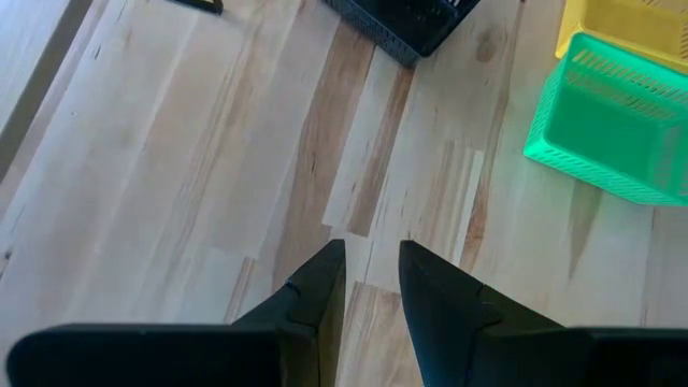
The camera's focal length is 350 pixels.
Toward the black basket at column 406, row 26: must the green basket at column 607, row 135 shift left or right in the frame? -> Left.
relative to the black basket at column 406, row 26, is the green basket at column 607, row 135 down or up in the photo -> Down.
